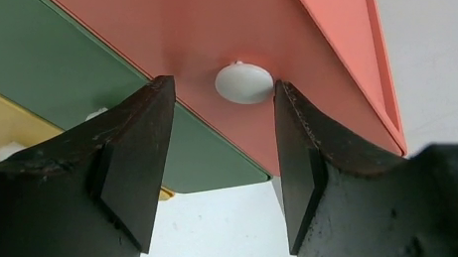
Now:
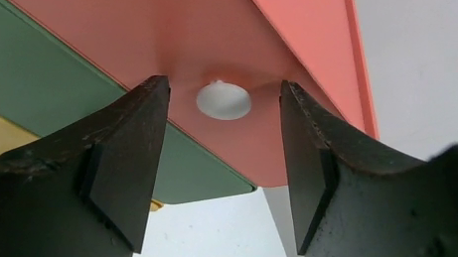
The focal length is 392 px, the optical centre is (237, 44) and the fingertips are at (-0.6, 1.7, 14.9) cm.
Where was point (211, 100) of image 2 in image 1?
[230, 82]
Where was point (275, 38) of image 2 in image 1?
[301, 14]
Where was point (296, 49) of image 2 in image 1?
[323, 26]
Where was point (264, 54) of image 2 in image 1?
[288, 33]
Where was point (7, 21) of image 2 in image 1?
out of view
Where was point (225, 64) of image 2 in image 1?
[245, 44]
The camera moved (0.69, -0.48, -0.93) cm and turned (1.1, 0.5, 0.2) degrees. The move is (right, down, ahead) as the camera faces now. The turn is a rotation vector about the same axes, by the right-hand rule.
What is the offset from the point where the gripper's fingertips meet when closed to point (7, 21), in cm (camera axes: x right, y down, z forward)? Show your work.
Match in image 1: out of view, so can't triangulate
Depth ~ 13.2 cm
Right of the camera = (x - centre x) * depth / focal length = (7 - 237) * 13.2 / 392 = -7.7 cm
Down from the camera = (y - centre y) * depth / focal length = (21 - 44) * 13.2 / 392 = -0.8 cm
Offset = (right, down, depth) - fingertips = (-7.7, -0.8, 13.2) - (-0.6, 1.7, 14.9) = (-7.1, -2.5, -1.7) cm
Between the fingers? no
